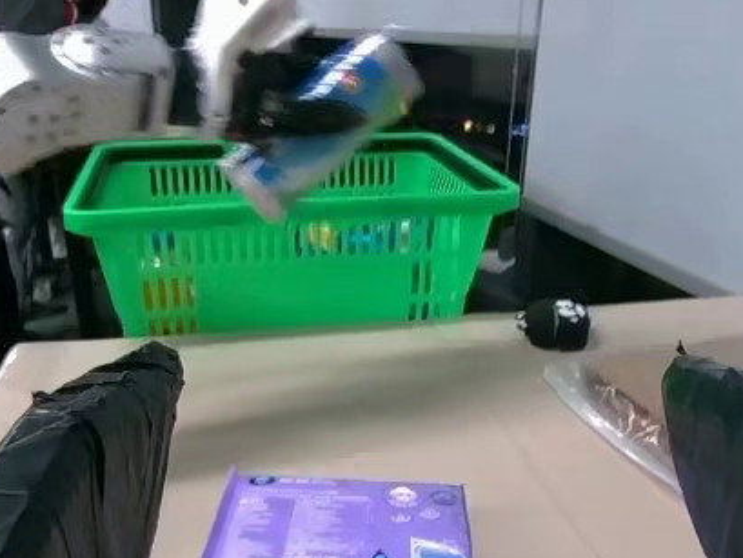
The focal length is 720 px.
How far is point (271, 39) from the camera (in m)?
0.39
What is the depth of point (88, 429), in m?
0.07
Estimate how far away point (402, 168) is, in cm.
85.1
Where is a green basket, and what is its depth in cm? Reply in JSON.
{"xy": [175, 273], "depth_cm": 62.9}
